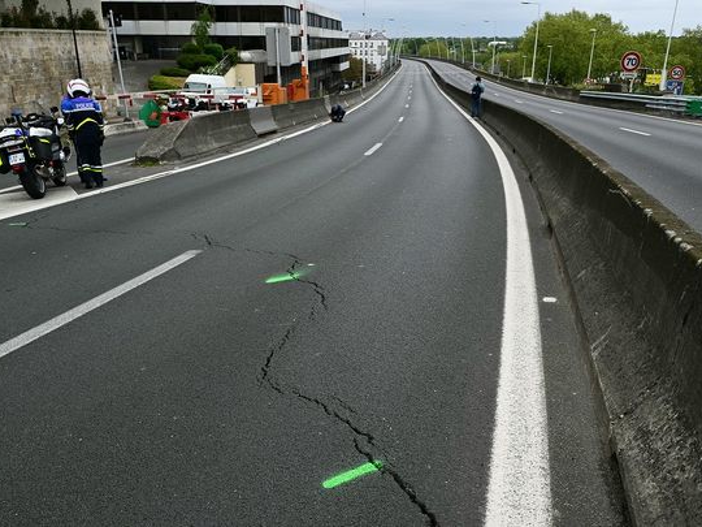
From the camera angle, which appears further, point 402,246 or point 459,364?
point 402,246

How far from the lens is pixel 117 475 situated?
10.1 ft

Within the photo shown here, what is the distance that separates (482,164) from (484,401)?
35.9ft

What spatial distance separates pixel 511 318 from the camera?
16.3 ft

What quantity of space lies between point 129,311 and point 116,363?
3.34ft

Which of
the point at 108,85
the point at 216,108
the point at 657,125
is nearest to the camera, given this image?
the point at 657,125

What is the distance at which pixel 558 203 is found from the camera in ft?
26.0

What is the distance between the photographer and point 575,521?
2.67 m

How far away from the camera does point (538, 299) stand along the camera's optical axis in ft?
17.6

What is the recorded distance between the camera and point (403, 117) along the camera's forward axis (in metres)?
30.0

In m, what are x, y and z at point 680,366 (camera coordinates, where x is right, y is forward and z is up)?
(1.63, 2.78, -0.51)

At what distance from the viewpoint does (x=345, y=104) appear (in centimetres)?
4076

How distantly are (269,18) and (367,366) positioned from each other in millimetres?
76725

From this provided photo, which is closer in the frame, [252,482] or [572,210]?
[252,482]

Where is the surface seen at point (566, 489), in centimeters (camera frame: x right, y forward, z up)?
(109, 287, -115)

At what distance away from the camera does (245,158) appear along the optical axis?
1521 cm

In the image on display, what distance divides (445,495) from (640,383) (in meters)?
1.27

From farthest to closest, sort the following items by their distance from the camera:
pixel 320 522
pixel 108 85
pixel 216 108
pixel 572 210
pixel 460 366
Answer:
pixel 108 85 > pixel 216 108 > pixel 572 210 > pixel 460 366 > pixel 320 522

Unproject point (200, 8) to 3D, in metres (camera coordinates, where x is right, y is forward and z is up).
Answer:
(-17.62, 68.20, 29.99)

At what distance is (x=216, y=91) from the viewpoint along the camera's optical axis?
32.2 m

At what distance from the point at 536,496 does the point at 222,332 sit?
2.83 m

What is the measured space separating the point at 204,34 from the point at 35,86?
3063cm
